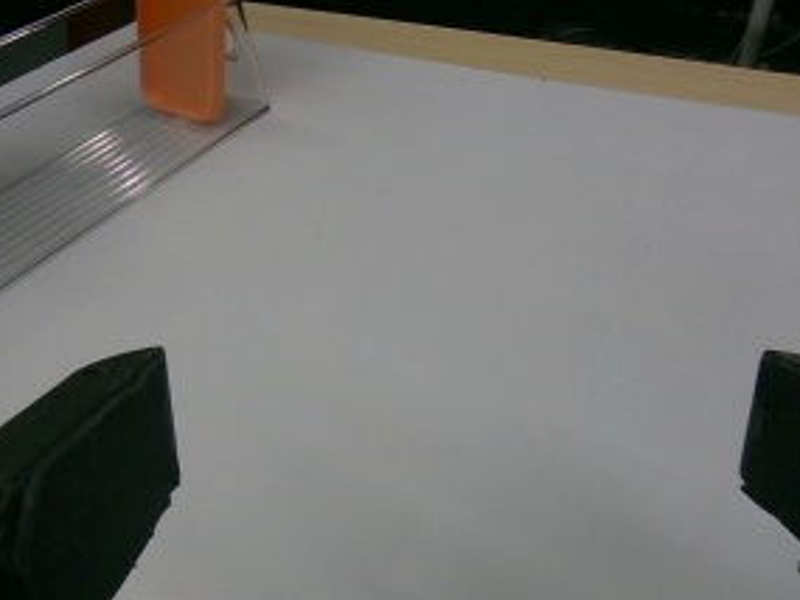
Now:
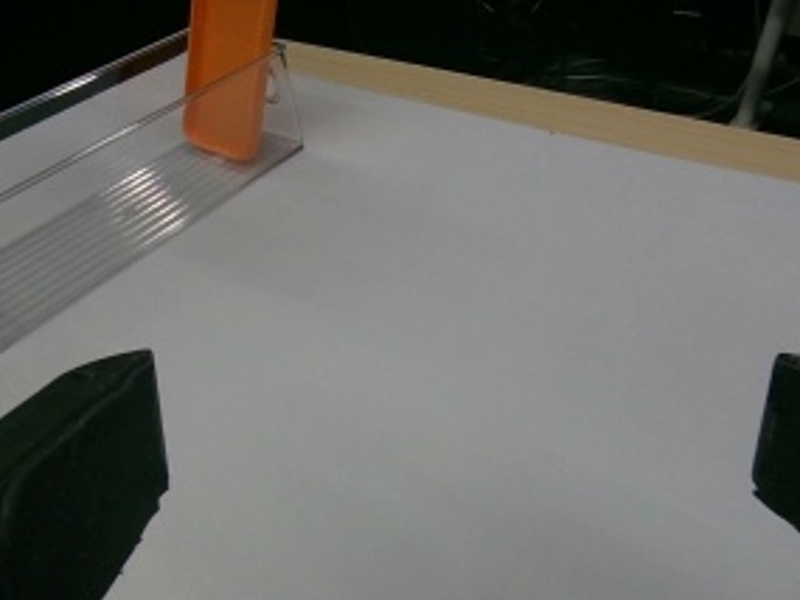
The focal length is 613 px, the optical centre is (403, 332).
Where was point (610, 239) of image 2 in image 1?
[616, 190]
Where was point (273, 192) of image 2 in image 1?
[236, 155]
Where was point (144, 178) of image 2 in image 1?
[96, 146]
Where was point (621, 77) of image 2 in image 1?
[611, 44]
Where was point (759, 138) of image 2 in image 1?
[772, 78]
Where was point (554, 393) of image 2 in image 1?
[560, 366]
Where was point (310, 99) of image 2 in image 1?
[277, 57]
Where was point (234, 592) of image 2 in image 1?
out of view
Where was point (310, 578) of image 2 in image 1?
[275, 599]
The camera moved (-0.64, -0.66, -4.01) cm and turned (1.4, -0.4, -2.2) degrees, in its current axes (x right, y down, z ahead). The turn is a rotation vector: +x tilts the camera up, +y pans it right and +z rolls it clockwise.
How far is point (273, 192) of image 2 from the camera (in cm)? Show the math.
Same point in image 1: (236, 155)
Lens distortion: small
Corrected for the turn = (236, 155) rotated by (-1.4, 0.4, 2.2) degrees = (248, 165)
Parallax in y = 165 - 192 = -27 px
Pixels from centre = 165 - 332 = -167 px
Depth = (focal length * move down - pixels from centre * move ahead) / parallax = (613 * (-0.66) - (-167) * (-4.01)) / (-27) = (-404.58 - 669.67) / (-27) = -1074.25 / (-27) = 39.8 cm
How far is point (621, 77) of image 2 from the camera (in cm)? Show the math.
Same point in image 1: (611, 44)
Lens distortion: small
Corrected for the turn = (611, 44) rotated by (-1.4, 0.4, 2.2) degrees = (624, 70)
Parallax in y = 70 - 77 = -7 px, too small to triangulate
Depth ~ 176.3 cm
